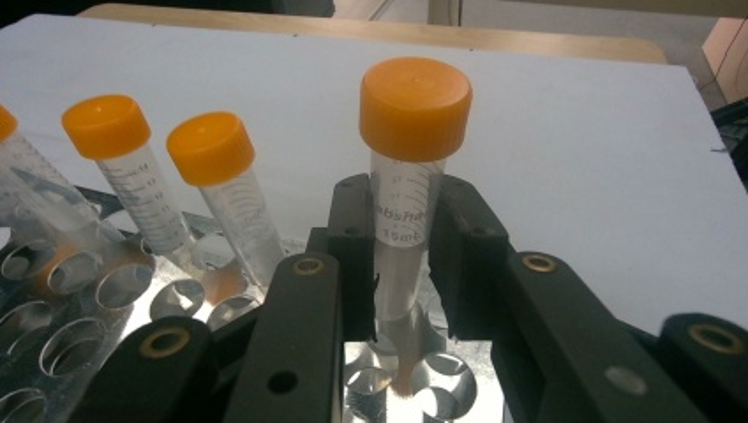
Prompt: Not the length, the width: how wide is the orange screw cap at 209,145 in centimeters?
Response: 2.0 cm

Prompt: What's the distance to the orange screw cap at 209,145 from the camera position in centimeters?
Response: 9.7 cm

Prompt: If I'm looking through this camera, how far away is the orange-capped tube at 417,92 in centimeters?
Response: 6.2 cm

